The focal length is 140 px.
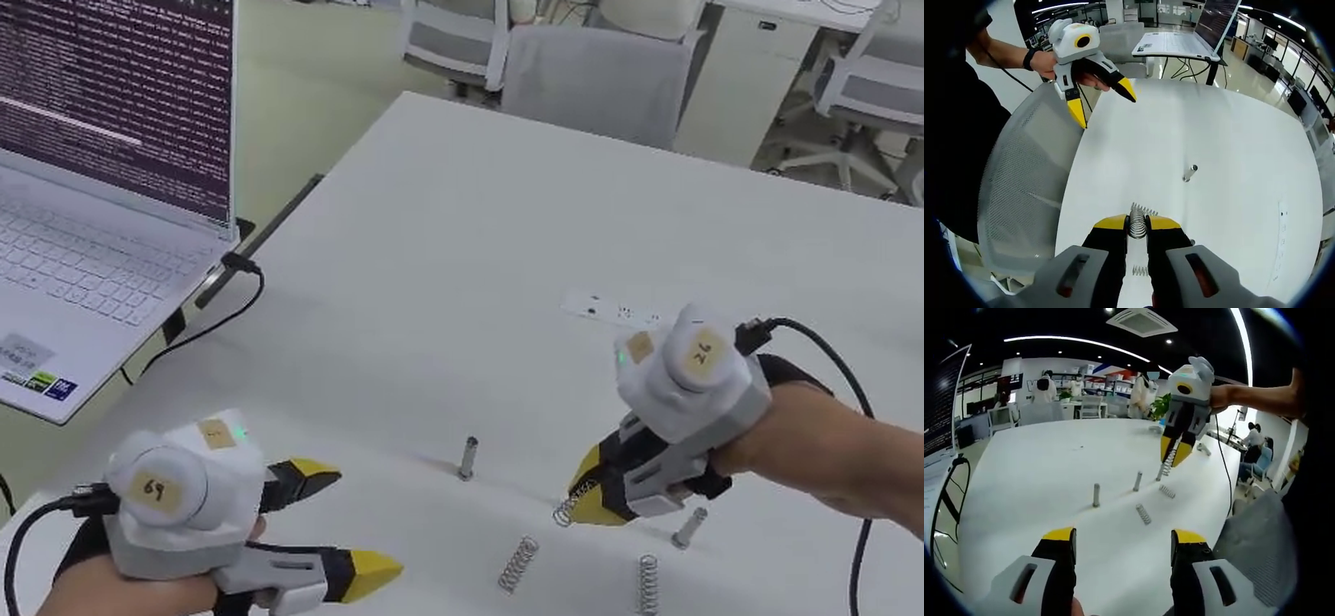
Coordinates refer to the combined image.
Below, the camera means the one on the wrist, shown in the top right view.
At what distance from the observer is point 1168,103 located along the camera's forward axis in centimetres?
37.9

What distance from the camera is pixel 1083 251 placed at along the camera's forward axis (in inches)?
2.13

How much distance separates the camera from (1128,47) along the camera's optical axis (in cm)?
116.3

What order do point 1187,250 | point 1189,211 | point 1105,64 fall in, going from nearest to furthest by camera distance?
point 1187,250 < point 1105,64 < point 1189,211

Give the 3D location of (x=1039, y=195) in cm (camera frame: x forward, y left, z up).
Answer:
(26.2, 23.3, -9.3)

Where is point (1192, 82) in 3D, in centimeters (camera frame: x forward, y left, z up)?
(43.9, -22.2, 29.0)

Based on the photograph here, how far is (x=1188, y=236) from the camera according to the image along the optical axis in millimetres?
214

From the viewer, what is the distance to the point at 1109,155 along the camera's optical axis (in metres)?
0.308

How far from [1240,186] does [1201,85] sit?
394 mm

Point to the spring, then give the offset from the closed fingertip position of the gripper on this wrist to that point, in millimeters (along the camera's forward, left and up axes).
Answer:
(1139, 224), offset (-21, 1, 5)

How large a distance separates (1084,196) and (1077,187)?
0.028m

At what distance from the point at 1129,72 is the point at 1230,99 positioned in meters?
1.070

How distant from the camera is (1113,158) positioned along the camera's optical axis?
0.303 meters

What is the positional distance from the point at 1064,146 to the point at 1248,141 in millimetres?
523

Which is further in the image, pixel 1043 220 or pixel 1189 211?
pixel 1043 220

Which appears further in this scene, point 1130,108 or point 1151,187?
point 1130,108

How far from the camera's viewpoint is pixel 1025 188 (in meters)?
0.228

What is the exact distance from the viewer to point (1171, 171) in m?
0.280
